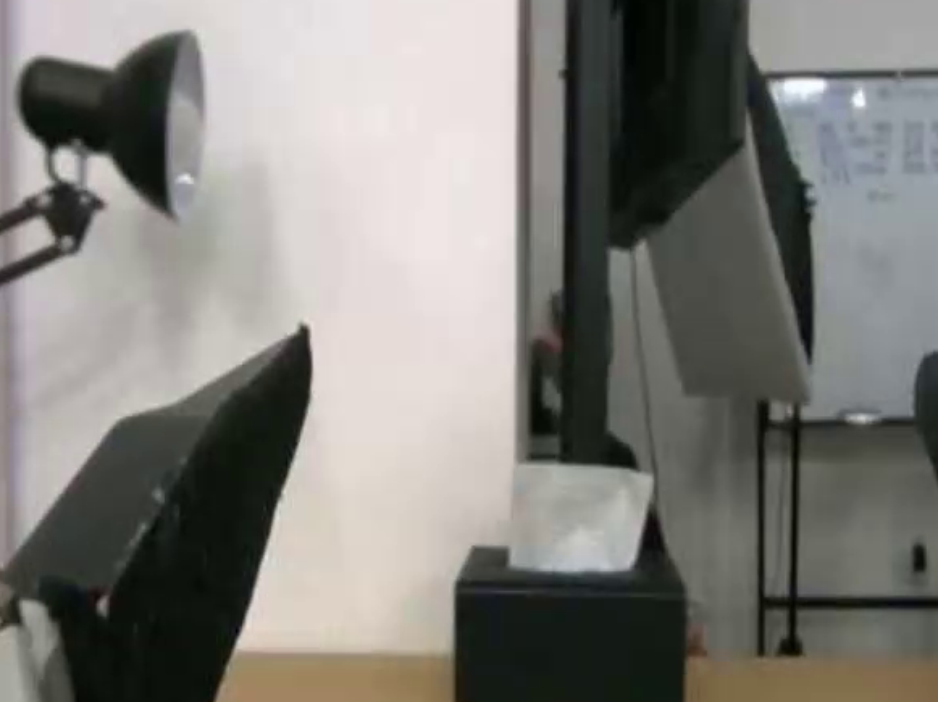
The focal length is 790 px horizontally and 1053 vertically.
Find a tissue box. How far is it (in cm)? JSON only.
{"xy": [554, 649], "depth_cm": 67.9}
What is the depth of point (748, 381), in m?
1.983
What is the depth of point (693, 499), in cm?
302.2
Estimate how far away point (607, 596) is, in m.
0.679
